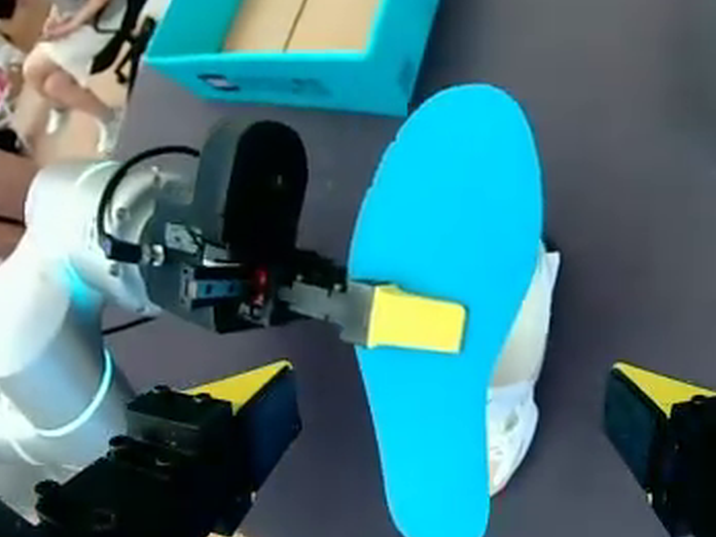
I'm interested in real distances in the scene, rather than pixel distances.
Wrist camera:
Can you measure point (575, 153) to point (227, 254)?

39 cm

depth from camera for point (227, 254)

19 cm

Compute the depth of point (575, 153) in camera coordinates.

42 cm

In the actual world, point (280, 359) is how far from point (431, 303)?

40 cm

